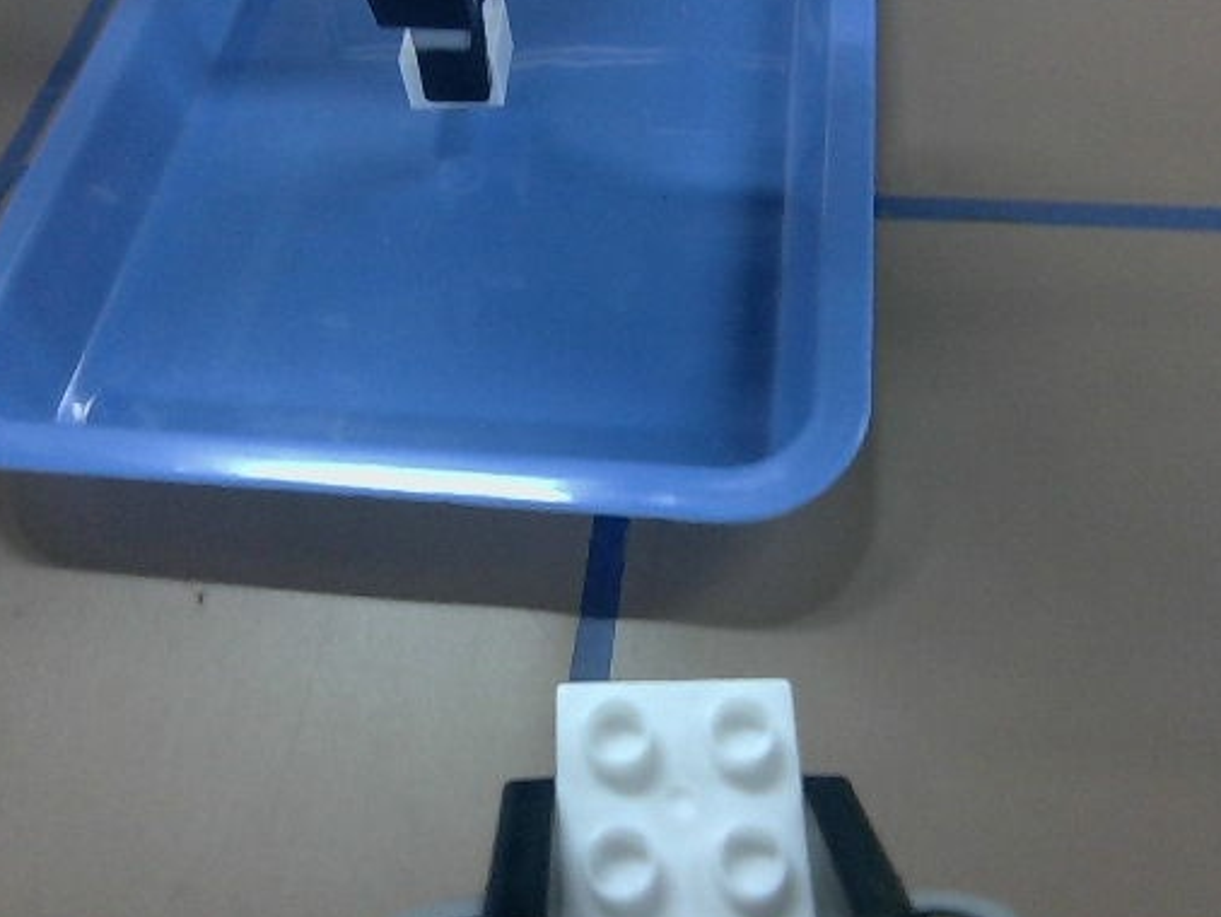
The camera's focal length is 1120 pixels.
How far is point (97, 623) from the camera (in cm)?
30.5
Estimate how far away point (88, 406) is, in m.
0.343
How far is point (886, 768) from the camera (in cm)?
26.3
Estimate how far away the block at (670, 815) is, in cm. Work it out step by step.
Real size ~ 3.1 cm
Opposite edges: (558, 815), (802, 815)
Size in the image = 802 - 558 = 244 px
Depth = focal length * real size / size in the image = 1120 * 3.1 / 244 = 14.2 cm
